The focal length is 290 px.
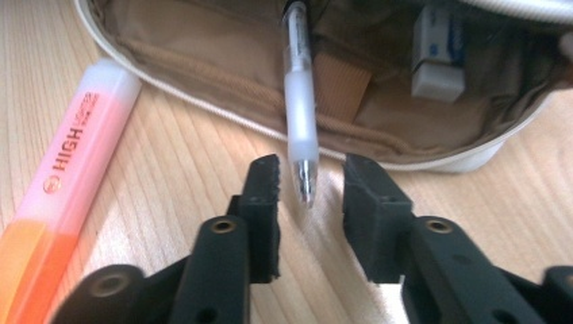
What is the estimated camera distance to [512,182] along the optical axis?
119mm

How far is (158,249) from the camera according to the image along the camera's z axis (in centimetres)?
11.8

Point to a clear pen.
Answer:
(302, 101)

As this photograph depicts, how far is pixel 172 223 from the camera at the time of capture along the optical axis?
0.122 meters

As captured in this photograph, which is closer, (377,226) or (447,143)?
(377,226)

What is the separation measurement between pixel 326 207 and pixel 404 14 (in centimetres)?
9.8

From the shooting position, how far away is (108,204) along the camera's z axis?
126mm

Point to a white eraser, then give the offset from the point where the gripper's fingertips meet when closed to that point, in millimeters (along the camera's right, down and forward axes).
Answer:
(437, 57), offset (53, -49, 7)

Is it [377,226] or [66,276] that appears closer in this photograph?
[377,226]

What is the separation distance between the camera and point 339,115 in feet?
0.400

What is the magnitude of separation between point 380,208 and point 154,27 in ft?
0.457

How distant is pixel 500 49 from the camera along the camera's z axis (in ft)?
0.400

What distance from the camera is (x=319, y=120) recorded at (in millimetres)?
122

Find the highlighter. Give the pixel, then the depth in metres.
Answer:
[66,176], 0.118 metres

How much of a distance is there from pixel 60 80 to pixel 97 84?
40 millimetres

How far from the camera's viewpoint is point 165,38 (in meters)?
0.143

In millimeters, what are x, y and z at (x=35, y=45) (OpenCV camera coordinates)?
(-140, -65, 163)

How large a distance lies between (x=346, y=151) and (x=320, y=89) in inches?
1.11

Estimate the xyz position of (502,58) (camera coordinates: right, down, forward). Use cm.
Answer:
(9.0, -4.3, 12.1)
